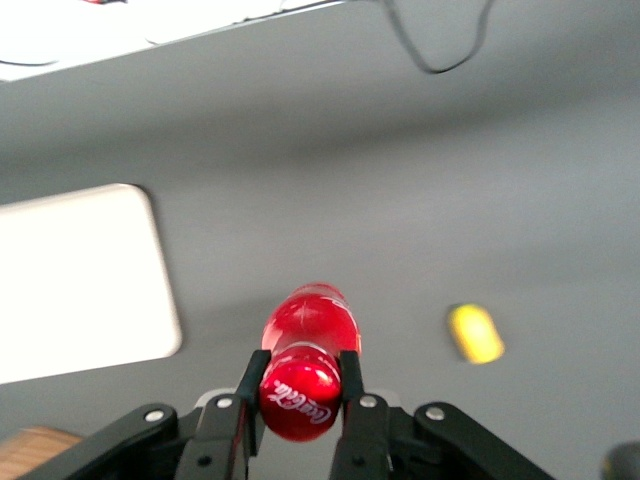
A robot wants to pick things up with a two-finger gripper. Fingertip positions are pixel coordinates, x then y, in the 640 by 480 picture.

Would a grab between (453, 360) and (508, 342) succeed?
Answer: Yes

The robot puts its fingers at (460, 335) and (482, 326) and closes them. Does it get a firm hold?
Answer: No

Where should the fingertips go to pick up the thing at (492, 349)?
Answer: [[451, 339], [491, 322]]

